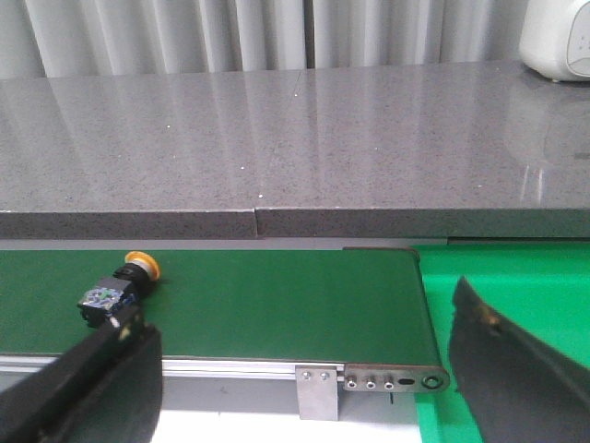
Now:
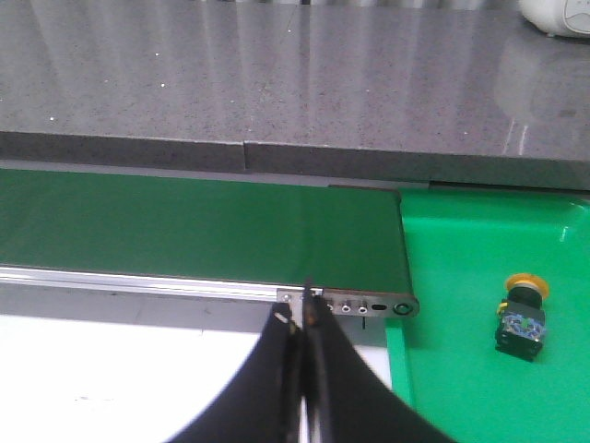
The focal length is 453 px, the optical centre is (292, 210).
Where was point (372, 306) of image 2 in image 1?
[399, 381]
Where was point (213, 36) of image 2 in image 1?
[222, 105]
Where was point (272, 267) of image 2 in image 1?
[289, 341]
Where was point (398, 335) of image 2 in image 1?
[430, 411]
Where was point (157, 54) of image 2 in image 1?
[168, 127]
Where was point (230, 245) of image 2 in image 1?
[244, 319]
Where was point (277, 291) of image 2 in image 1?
[296, 368]
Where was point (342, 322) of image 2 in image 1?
[368, 397]
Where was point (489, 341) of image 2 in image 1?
hidden
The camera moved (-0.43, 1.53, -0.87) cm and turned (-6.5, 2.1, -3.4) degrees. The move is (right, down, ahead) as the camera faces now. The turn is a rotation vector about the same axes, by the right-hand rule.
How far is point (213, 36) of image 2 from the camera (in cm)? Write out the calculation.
In image 1: (222, 105)
Lens distortion: small
With the camera's turn undone = (222, 105) rotated by (6.5, -2.1, 3.4) degrees = (210, 44)
Disparity in y = 44 - 36 = 8 px, too small to triangulate
Estimated depth ≈ 84.9 cm
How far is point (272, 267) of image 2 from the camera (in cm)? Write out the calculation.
In image 1: (289, 341)
Lens distortion: small
With the camera's turn undone = (289, 341) rotated by (6.5, -2.1, 3.4) degrees = (267, 286)
Disparity in y = 286 - 267 = 19 px
Pixels from centre = 286 - 210 = 76 px
Depth = (focal length · move down - pixels from centre · move ahead) / disparity = (453 · 1.53 - 76 · (-0.87)) / 19 = (693.09 - (-66.12)) / 19 = 759.21 / 19 = 40.0 cm
